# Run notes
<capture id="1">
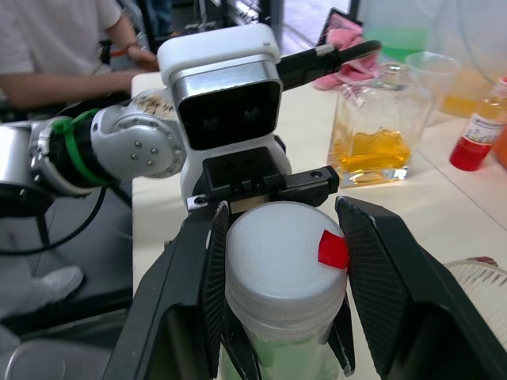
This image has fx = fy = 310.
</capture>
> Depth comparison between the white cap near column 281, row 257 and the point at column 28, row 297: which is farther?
point at column 28, row 297
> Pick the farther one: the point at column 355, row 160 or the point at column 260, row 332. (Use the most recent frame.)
point at column 355, row 160
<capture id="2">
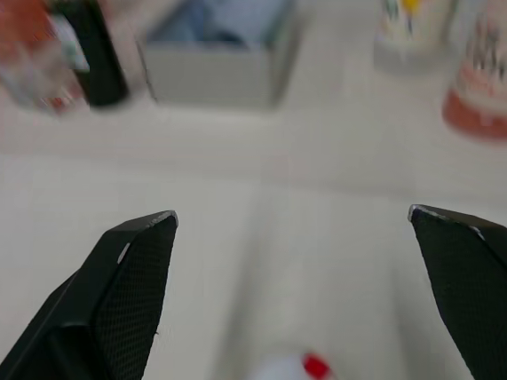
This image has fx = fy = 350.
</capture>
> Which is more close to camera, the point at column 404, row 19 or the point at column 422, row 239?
point at column 422, row 239
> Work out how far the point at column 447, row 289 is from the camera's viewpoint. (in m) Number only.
0.082
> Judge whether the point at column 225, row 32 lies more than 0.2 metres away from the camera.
Yes
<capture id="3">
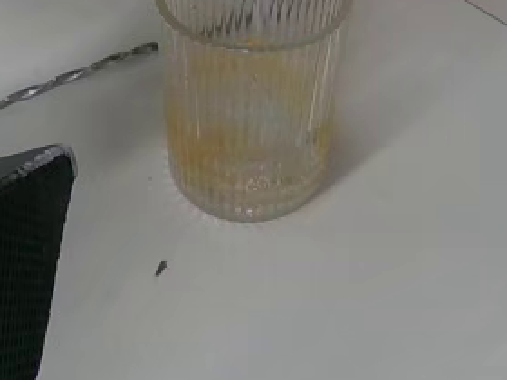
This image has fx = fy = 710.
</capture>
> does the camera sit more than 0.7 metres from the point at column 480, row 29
No
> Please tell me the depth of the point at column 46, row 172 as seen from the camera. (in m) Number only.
0.091
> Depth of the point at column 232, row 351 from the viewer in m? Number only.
0.262
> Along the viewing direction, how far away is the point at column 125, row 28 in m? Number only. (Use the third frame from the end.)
0.937
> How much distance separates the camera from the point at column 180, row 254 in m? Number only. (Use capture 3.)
0.285
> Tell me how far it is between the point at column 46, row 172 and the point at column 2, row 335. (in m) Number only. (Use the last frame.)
0.023
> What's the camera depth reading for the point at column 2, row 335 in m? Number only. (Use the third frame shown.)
0.077
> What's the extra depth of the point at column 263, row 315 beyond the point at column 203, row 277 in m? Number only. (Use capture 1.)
0.024
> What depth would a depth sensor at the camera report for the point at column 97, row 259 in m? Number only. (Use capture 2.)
0.066
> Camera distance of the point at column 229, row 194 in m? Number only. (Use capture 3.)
0.280
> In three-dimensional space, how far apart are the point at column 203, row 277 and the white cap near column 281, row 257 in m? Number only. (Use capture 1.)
0.033
